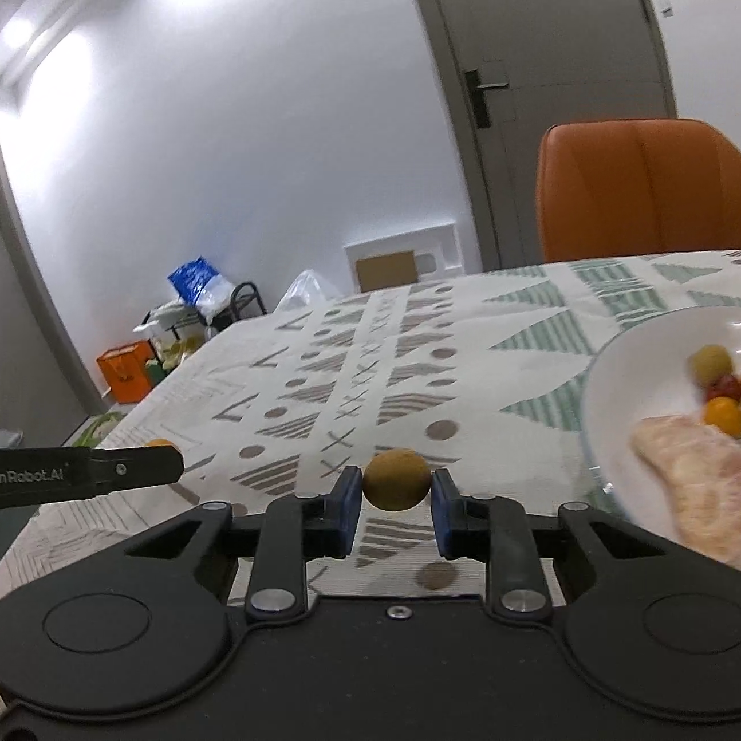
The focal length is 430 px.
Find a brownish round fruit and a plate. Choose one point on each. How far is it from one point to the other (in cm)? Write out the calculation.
Brownish round fruit: pixel (396, 479), depth ≈ 12.6 cm
Plate: pixel (617, 369), depth ≈ 20.4 cm
Gap across the image ≈ 12.0 cm
Depth gap = 20.4 - 12.6 = 7.8 cm
Distance = √(gap across the image² + depth gap²) = √(12.0² + 7.8²) = 14.3 cm
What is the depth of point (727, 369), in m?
0.19
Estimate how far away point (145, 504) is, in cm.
24.9
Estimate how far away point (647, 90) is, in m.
1.11
